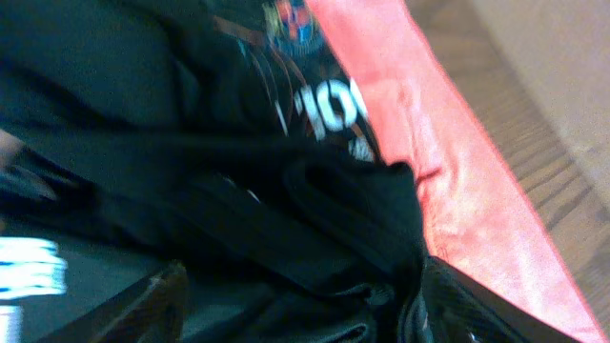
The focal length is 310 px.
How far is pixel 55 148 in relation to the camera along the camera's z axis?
0.461ft

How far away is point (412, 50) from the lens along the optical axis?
26.4 centimetres

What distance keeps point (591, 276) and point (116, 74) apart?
347 millimetres

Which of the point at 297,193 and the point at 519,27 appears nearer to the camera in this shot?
the point at 297,193

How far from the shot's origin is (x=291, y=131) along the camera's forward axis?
0.200 m

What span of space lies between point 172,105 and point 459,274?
5.70 inches

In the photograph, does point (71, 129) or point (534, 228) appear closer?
point (71, 129)

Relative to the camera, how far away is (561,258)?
0.769ft

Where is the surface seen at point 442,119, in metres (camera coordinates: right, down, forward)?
(0.113, -0.041, 0.248)

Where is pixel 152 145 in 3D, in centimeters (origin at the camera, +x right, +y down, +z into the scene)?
(-7.3, -1.2, 14.9)

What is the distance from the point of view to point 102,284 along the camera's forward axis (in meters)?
0.135

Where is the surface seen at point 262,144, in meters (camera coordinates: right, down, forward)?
(-0.021, -0.014, 0.167)

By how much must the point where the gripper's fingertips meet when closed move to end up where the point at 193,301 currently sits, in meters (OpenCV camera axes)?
(-0.050, 0.026, 0.046)

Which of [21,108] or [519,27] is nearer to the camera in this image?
[21,108]

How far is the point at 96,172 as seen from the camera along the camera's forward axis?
0.474ft

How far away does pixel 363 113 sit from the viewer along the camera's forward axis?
0.210 metres

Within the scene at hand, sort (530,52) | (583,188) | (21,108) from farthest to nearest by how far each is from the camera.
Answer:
(530,52) > (583,188) > (21,108)

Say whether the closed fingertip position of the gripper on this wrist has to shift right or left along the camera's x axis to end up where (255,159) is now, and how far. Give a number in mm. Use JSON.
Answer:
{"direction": "left", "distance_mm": 25}

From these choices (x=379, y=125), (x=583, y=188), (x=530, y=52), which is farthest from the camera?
(x=530, y=52)

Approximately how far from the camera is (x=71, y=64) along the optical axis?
0.146m

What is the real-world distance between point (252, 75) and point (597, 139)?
290 millimetres

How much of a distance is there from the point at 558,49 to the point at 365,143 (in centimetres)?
21.3

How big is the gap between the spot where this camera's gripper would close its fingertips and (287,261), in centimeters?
6.2

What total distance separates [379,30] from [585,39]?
16.7 cm

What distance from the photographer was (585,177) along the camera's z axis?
26.6cm

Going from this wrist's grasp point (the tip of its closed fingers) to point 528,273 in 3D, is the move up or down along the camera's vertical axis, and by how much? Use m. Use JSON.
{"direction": "down", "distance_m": 0.040}

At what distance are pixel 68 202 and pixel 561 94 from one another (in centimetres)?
38.1
